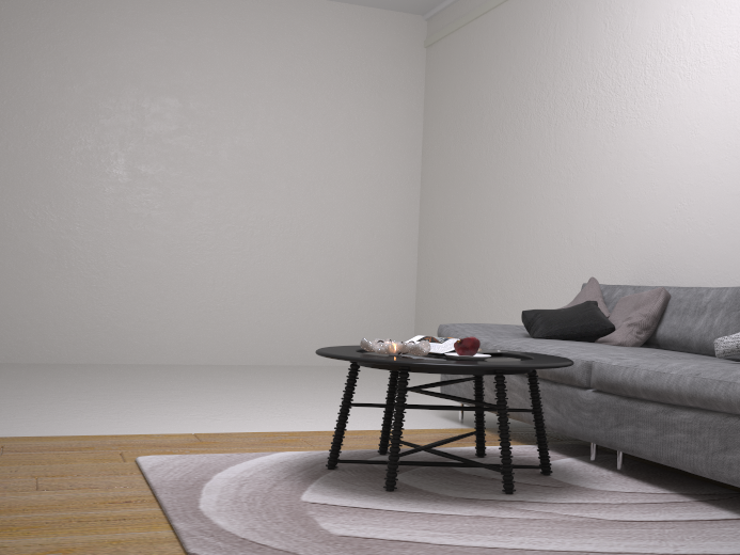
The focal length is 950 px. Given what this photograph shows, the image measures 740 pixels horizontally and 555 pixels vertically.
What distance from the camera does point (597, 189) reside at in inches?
228

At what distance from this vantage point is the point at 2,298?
24.5 feet

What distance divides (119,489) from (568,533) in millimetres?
1424

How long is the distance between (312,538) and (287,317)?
5714 mm

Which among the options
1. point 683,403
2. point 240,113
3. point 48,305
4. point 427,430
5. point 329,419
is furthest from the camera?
point 240,113

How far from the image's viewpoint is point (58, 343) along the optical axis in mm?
7600

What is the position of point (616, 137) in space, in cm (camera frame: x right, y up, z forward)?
(149, 85, 561)

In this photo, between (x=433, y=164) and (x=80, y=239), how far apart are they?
301cm

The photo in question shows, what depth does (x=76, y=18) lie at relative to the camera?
7.63 m

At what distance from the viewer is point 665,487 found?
333cm

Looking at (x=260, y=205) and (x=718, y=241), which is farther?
(x=260, y=205)

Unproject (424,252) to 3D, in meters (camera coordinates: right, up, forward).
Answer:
(0.49, 0.22, 8.43)

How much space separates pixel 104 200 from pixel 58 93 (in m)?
0.91

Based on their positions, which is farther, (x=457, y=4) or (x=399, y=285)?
(x=399, y=285)

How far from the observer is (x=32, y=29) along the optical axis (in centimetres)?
752

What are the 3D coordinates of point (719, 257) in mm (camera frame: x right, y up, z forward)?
(1768, 99, 4697)

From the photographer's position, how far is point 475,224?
7.45 meters

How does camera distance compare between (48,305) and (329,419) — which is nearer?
(329,419)

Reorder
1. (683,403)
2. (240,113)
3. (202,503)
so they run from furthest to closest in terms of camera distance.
(240,113) > (683,403) > (202,503)

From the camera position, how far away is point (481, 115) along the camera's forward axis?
744 centimetres

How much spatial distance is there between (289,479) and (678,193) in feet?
9.37

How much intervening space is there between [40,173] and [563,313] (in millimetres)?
4641

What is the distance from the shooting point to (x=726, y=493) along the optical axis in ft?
10.7
